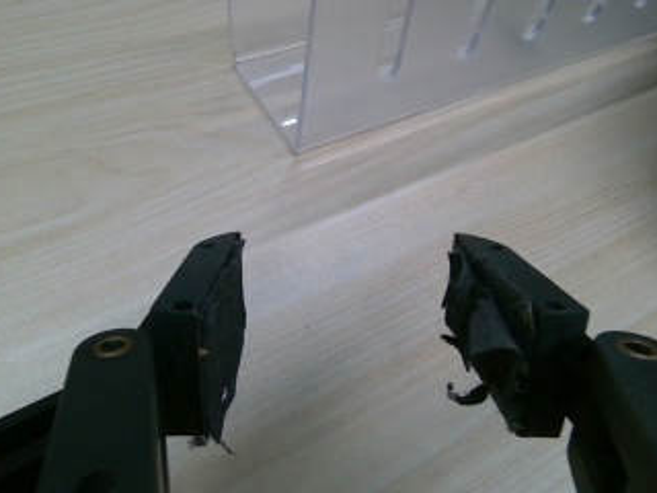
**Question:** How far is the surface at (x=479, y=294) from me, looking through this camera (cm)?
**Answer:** 9.1 centimeters

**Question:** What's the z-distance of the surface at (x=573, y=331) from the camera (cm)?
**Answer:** 7.3 centimeters

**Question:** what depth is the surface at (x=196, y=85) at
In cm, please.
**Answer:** 20.2 centimeters

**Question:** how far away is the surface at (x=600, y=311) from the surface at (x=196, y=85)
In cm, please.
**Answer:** 19.1 centimeters

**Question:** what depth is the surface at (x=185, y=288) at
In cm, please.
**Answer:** 7.8 centimeters

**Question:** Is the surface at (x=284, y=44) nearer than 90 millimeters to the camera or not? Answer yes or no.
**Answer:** no

